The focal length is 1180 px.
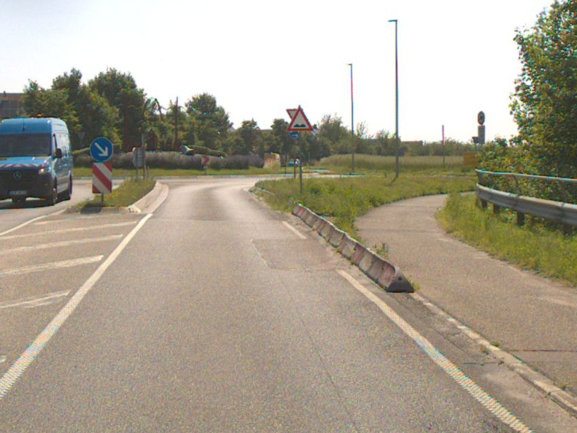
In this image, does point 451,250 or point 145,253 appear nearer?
point 145,253

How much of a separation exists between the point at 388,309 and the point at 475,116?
58.5m

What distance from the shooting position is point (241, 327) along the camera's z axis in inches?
411

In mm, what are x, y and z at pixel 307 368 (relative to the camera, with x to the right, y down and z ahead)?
(132, 1047, 8622)

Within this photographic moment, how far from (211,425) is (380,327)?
13.2 ft

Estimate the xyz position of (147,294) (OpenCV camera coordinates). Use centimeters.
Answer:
(-153, 80, 1276)

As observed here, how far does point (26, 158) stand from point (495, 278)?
23.1 metres

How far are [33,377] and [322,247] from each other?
1153cm

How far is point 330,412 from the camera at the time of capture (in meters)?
7.18

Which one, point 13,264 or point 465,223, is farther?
point 465,223

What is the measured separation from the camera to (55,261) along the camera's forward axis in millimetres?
16317

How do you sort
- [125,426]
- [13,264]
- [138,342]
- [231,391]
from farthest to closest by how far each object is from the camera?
[13,264]
[138,342]
[231,391]
[125,426]

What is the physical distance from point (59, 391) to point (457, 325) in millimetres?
4389

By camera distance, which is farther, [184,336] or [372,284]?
[372,284]

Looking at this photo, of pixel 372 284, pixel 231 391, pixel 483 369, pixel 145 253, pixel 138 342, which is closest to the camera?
pixel 231 391

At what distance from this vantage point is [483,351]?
30.7ft

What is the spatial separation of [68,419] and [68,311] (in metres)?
4.65

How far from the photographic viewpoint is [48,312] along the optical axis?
11169 mm

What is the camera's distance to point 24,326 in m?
10.3

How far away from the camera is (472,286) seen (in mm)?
13891

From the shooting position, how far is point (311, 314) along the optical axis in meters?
11.4

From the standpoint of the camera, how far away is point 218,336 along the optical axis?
9952 mm

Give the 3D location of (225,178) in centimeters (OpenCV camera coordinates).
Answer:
(-362, -205, 6671)
